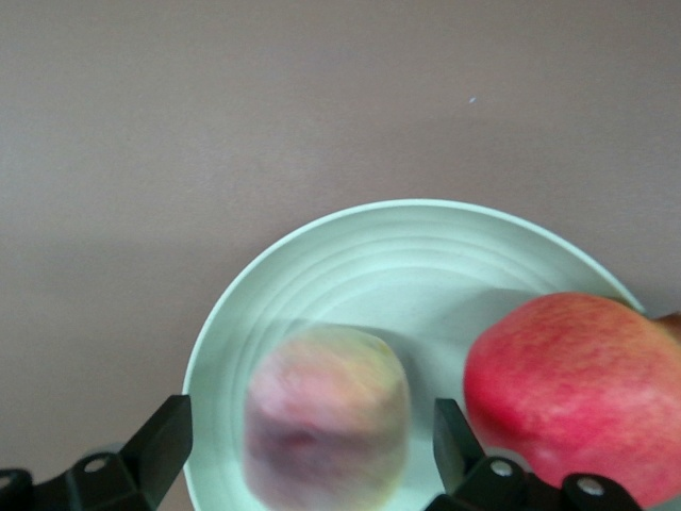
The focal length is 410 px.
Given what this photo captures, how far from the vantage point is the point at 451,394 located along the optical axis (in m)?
0.201

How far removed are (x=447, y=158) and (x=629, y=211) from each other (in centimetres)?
8.6

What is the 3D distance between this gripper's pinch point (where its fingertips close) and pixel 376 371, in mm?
28

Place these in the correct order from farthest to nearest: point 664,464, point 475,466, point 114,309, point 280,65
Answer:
point 114,309, point 280,65, point 664,464, point 475,466

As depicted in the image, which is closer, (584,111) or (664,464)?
(664,464)

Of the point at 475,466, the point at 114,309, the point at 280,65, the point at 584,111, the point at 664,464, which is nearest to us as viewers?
the point at 475,466

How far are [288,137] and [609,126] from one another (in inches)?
5.98

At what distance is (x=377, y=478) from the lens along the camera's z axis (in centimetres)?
15.9

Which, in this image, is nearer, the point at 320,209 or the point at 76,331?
the point at 320,209

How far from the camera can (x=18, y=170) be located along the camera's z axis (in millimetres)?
246

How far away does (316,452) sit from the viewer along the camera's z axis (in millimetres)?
155

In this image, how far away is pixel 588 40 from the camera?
0.185 m

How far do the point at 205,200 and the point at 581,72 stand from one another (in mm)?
195

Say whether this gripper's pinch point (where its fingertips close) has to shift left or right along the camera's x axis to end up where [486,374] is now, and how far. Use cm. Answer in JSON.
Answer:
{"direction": "right", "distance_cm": 6.4}

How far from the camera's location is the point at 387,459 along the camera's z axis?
162 millimetres

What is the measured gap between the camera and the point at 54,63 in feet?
0.778

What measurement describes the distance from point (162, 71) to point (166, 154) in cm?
4.5

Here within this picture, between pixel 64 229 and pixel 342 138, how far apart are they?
174 mm

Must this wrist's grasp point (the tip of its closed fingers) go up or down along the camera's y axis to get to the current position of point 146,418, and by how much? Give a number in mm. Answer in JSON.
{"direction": "down", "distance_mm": 35}

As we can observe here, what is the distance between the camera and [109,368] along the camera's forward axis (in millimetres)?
241

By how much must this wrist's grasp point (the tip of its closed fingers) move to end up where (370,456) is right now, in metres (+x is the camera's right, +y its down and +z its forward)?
(0.021, 0.017, -0.006)

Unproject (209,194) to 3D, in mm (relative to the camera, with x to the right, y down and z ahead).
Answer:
(-73, -34, 224)

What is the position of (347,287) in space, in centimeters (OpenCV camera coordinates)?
(0.2, 1.5, 20.6)

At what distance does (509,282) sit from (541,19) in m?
0.123

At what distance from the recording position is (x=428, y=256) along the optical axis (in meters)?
0.197

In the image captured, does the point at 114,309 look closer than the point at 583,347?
No

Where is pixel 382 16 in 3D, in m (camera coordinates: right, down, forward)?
(0.019, -0.119, 0.202)
